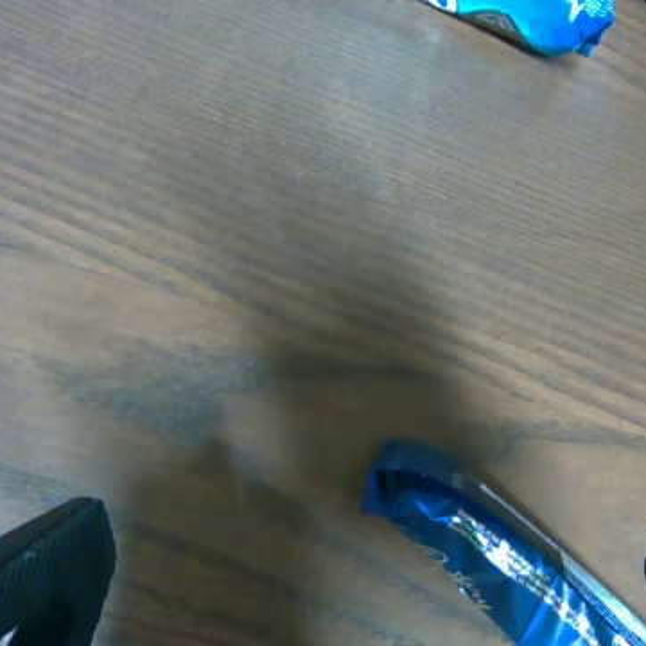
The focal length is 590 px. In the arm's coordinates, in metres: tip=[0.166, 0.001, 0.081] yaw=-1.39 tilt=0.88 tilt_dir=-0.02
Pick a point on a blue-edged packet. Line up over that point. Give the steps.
Blue-edged packet: at (517, 575)
Where the gripper would land: (297, 548)
Error right in the image: about 0.064 m
Error up in the image: about -0.007 m
Image right, in the arm's axes = (cos(yaw), sin(yaw)) = (cos(-1.39), sin(-1.39)) = (0.180, -0.984)
Image up, in the arm's axes = (-sin(yaw), cos(yaw)) = (0.984, 0.180)
Move = error right * image right + error up * image up = 0.064 * (0.180, -0.984) + (-0.007) * (0.984, 0.180) = (0.005, -0.064) m
Goal = tip + move = (0.166, 0.001) + (0.005, -0.064) = (0.171, -0.063) m
Length of the move = sqrt(0.005^2 + (-0.064)^2) = 0.064 m
Lined up before the move (within 0.02 m)? 0.064 >= 0.02, so no
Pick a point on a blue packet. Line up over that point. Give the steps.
Blue packet: at (553, 26)
Where the gripper would land: (297, 548)
Error right in the image: about 0.102 m
Error up in the image: about 0.230 m
Image right, in the arm's axes = (cos(yaw), sin(yaw)) = (cos(-1.39), sin(-1.39)) = (0.180, -0.984)
Image up, in the arm's axes = (-sin(yaw), cos(yaw)) = (0.984, 0.180)
Move = error right * image right + error up * image up = 0.102 * (0.180, -0.984) + 0.230 * (0.984, 0.180) = (0.245, -0.059) m
Goal = tip + move = (0.166, 0.001) + (0.245, -0.059) = (0.411, -0.058) m
Length of the move = sqrt(0.245^2 + (-0.059)^2) = 0.252 m
Lined up before the move (within 0.02 m)? 0.252 >= 0.02, so no
